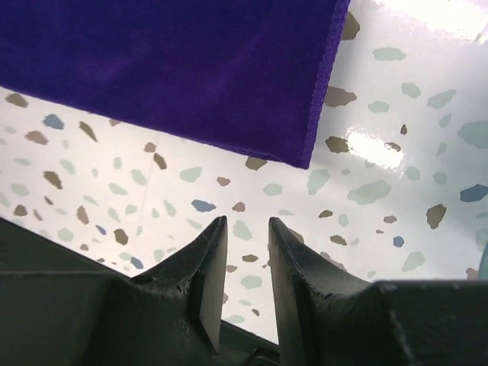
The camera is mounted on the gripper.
### Does the purple towel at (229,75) appear on the left or right relative to the tool tip?
Options: left | right
left

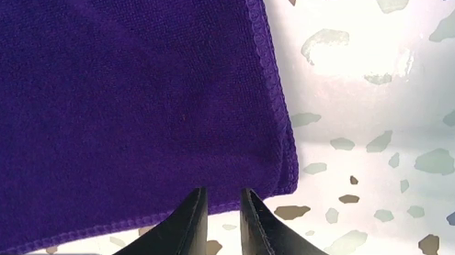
### Does the towel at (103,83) appear on the left or right relative to the tool tip?
Options: right | left
left

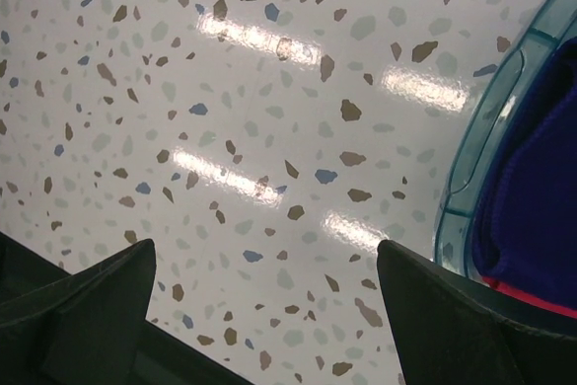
### Does the purple towel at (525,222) appear on the left or right relative to the tool tip?
Options: right | left
right

